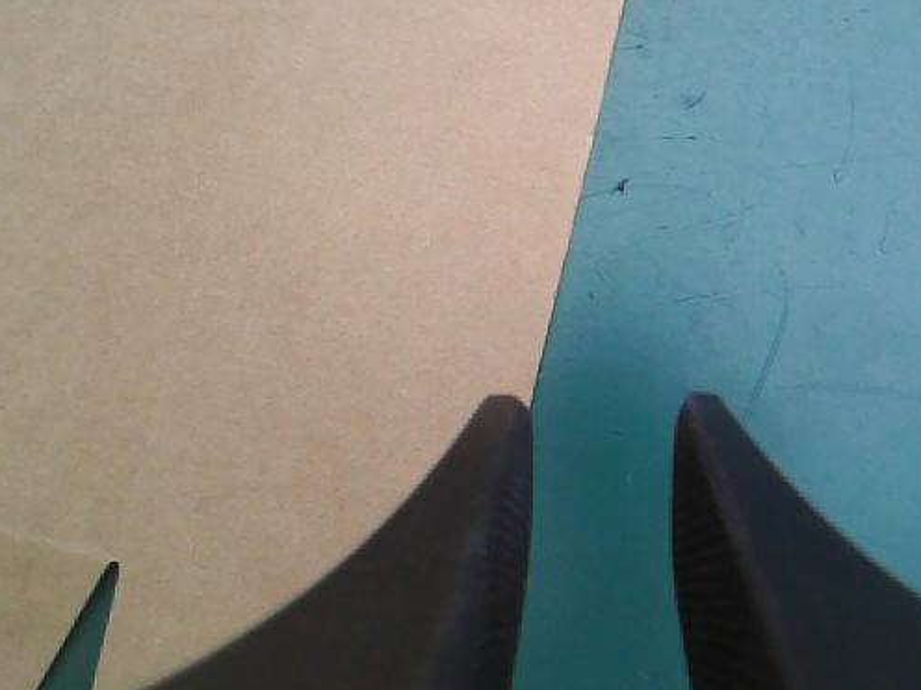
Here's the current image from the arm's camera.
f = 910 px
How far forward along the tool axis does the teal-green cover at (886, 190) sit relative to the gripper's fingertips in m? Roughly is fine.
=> Roughly 0.15 m ahead of the tips.
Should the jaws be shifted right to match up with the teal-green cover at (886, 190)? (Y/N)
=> Y.
